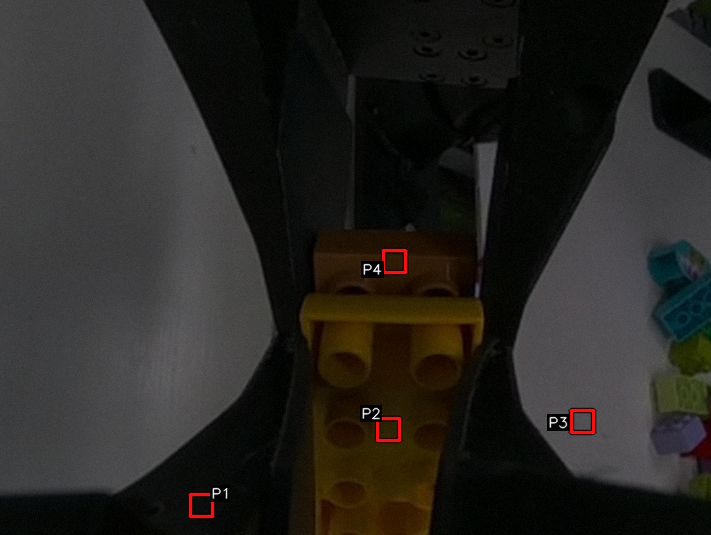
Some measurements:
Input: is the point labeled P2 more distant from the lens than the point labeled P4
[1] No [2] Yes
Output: 1
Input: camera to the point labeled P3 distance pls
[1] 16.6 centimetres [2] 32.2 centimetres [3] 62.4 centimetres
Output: 3
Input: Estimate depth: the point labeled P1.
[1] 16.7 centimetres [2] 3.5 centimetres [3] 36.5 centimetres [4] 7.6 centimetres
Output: 4
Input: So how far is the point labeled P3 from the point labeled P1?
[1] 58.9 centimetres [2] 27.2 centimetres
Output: 1
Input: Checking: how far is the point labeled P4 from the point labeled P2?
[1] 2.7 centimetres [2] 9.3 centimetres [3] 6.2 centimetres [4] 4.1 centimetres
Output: 3
